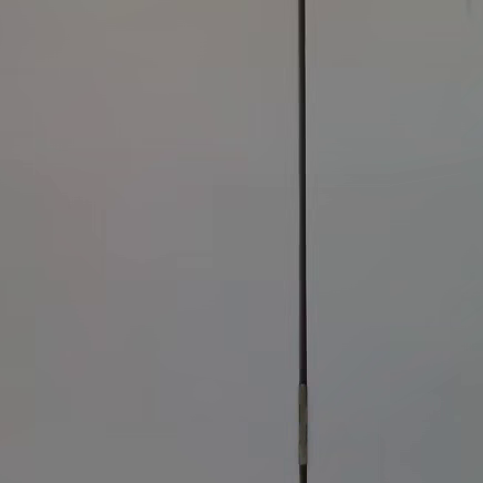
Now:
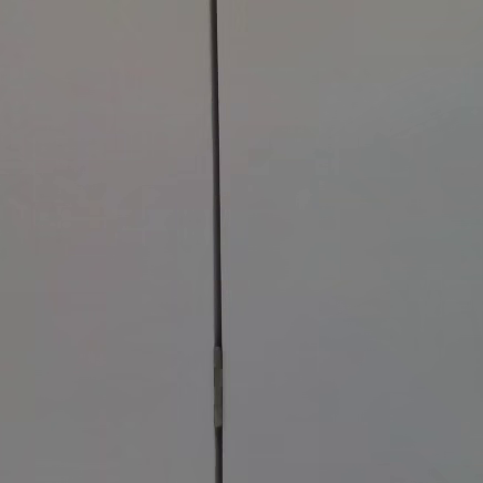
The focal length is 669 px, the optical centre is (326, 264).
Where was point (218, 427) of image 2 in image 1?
[303, 465]
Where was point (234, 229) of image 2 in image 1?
[319, 268]
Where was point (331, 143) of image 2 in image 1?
[416, 182]
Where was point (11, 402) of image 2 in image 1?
[103, 436]
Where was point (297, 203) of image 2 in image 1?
[381, 242]
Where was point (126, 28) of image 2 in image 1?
[217, 74]
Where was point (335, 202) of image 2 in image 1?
[419, 241]
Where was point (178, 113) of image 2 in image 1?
[265, 155]
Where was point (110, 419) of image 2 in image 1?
[197, 454]
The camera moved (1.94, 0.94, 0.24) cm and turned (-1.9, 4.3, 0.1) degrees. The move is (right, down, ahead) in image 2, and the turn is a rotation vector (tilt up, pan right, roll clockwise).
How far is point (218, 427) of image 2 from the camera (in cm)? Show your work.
In image 1: (303, 465)
Lens distortion: small
Without the rotation = (303, 465) rotated by (1.9, -4.3, -0.1) degrees = (253, 442)
Disparity in x = 253 - 218 = 35 px
Pixels from centre = 253 - 326 = -73 px
Depth = (focal length * move right - pixels from centre * move ahead) / disparity = (669 * 1.94 - (-73) * 0.24) / 35 = (1297.86 - (-17.52)) / 35 = 1315.38 / 35 = 37.6 cm
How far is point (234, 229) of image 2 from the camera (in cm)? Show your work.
In image 1: (319, 268)
Lens distortion: small
Without the rotation = (319, 268) rotated by (1.9, -4.3, -0.1) degrees = (269, 246)
Disparity in x = 269 - 234 = 35 px
Pixels from centre = 269 - 326 = -57 px
Depth = (focal length * move right - pixels from centre * move ahead) / disparity = (669 * 1.94 - (-57) * 0.24) / 35 = (1297.86 - (-13.68)) / 35 = 1311.54 / 35 = 37.5 cm
